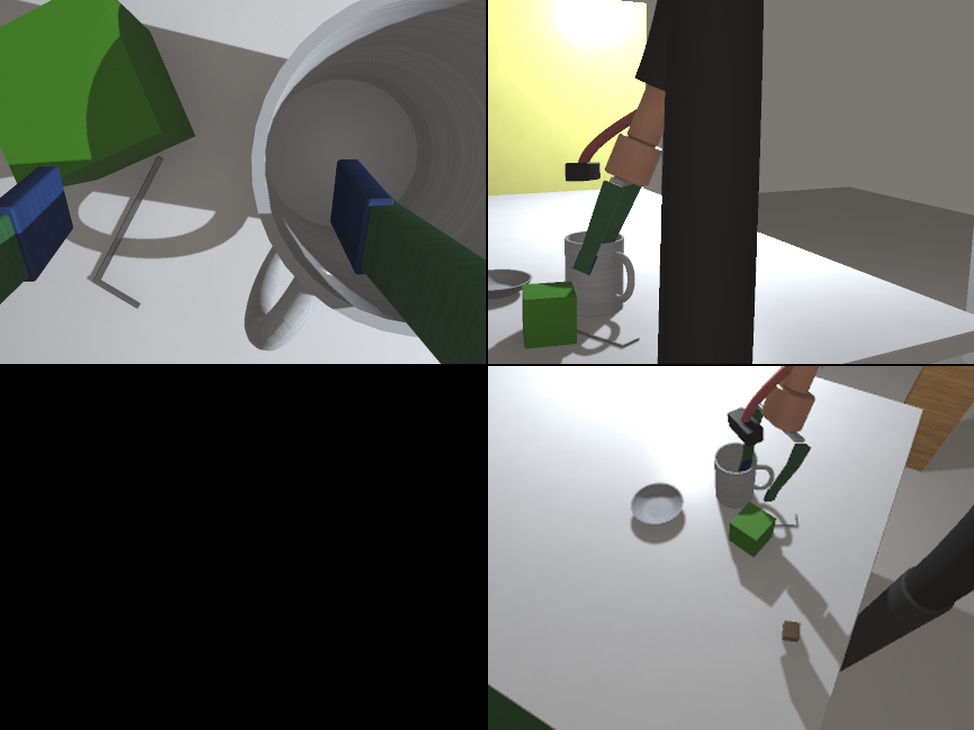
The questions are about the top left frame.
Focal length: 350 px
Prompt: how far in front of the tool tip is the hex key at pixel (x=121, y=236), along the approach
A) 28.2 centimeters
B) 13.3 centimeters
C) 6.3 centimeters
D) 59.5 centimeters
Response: C

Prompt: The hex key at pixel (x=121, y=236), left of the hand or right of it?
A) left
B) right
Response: A

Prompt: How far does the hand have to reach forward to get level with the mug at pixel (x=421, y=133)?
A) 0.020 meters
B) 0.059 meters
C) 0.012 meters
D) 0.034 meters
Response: B

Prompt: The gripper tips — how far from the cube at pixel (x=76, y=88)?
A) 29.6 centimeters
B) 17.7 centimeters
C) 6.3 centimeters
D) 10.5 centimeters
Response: C

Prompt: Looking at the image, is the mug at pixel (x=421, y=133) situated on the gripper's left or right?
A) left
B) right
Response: B

